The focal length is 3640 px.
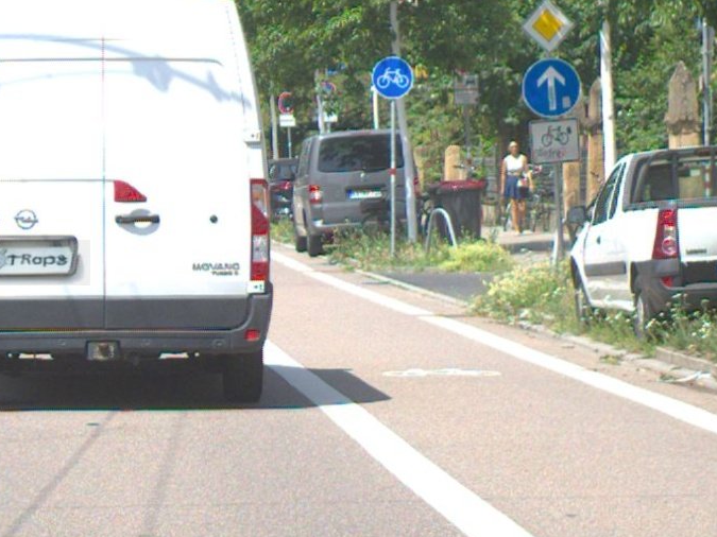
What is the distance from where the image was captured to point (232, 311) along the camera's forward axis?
21304mm

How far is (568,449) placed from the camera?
1959 cm

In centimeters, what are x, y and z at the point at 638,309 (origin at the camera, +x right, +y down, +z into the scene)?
(228, 33, 2992)

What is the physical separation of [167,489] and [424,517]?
5.99 ft

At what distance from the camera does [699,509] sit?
52.6 ft

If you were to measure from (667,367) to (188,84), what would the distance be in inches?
281

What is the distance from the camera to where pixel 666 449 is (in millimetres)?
19491

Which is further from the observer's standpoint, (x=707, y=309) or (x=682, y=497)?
(x=707, y=309)

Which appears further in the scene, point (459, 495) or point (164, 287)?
point (164, 287)

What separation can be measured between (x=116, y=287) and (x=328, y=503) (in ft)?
16.8

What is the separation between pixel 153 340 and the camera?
69.6 ft

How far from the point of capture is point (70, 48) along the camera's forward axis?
69.8ft

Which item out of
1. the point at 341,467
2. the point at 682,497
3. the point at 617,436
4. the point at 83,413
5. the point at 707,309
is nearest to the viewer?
the point at 682,497

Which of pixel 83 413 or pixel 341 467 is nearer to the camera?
pixel 341 467

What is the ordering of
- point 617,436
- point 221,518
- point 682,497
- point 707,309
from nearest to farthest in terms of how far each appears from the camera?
point 221,518, point 682,497, point 617,436, point 707,309

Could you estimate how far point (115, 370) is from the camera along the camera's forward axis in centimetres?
2152

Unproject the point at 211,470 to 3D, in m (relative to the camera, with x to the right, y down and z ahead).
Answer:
(-0.73, 1.00, 18.05)

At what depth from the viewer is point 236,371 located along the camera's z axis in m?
22.1

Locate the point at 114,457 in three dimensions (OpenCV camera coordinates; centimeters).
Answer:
(-126, 97, 1876)

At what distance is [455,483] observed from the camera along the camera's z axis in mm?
17410

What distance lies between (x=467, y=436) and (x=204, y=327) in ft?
5.80

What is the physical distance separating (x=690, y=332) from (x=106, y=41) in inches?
312

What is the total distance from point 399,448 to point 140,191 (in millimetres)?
2630
